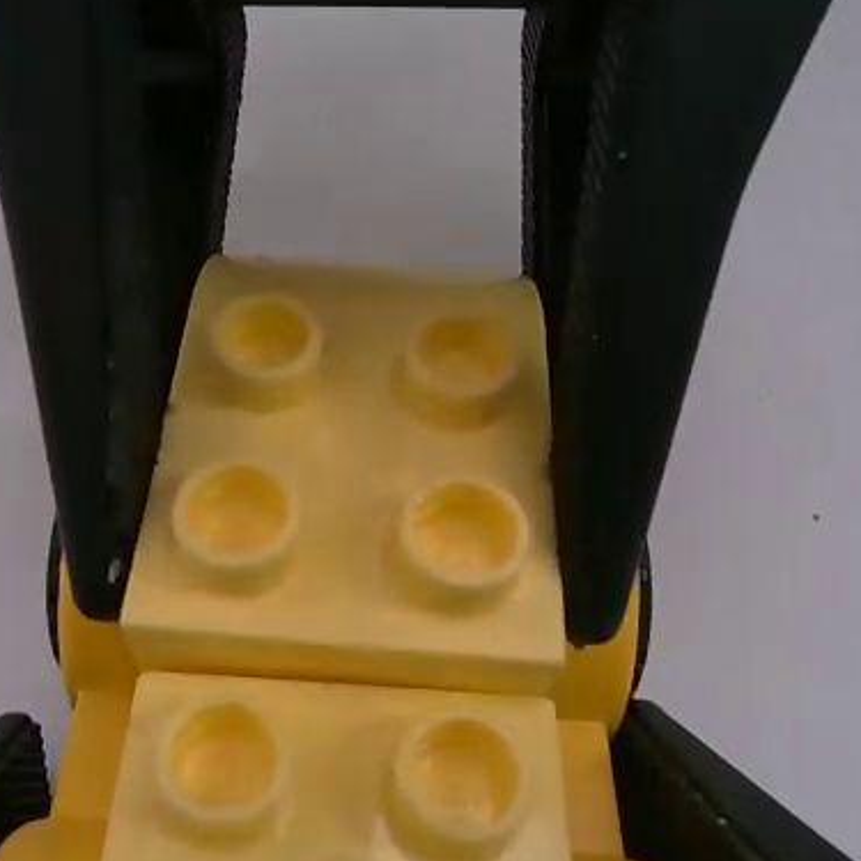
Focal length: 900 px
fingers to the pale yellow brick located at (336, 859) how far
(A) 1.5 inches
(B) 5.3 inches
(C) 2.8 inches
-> A
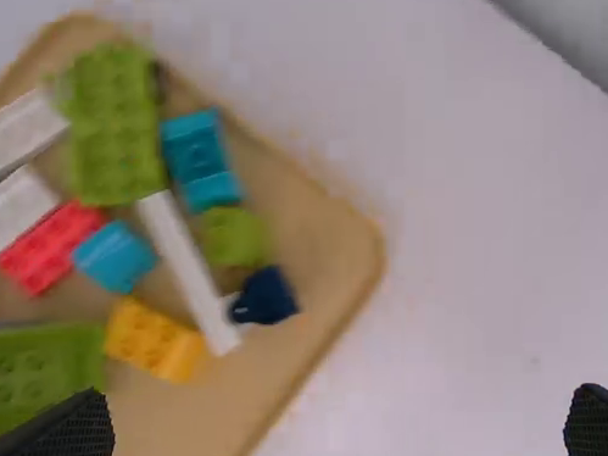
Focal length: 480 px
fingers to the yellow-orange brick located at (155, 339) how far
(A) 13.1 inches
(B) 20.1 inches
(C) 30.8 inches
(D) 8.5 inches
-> D
